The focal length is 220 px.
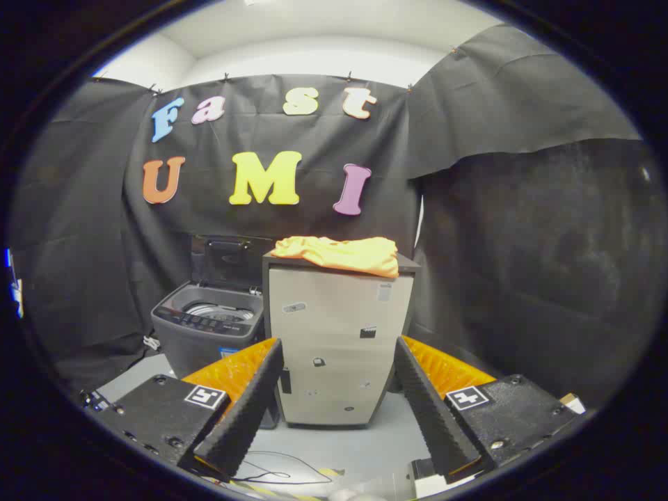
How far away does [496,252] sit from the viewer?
57.6 centimetres

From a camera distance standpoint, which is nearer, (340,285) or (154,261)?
(340,285)

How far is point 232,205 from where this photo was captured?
1.059 meters

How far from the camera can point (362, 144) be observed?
3.475 feet

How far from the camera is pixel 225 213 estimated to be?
106.3 centimetres

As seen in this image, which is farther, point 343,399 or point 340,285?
point 343,399

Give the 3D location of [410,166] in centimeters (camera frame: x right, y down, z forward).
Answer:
(37.2, -47.3, 98.1)

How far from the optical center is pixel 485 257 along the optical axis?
630 mm

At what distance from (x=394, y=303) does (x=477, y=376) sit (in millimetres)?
489

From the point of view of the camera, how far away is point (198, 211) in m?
1.040

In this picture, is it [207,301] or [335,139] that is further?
[335,139]

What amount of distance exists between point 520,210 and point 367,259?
0.481 meters

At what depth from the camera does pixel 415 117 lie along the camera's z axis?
895mm

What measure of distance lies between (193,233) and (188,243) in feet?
0.261

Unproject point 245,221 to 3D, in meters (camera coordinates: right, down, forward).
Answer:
(-0.458, -0.171, 1.086)

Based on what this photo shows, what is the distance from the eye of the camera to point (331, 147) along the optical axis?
104.9 cm

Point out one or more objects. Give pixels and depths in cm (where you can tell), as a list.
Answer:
- thin dark cable (271, 472)
- grey top-loader (205, 334): 52.5 cm
- grey floor (344, 445)
- orange garment (341, 253): 56.4 cm
- dark lid (228, 261): 79.7 cm

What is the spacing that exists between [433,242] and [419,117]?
0.723 metres
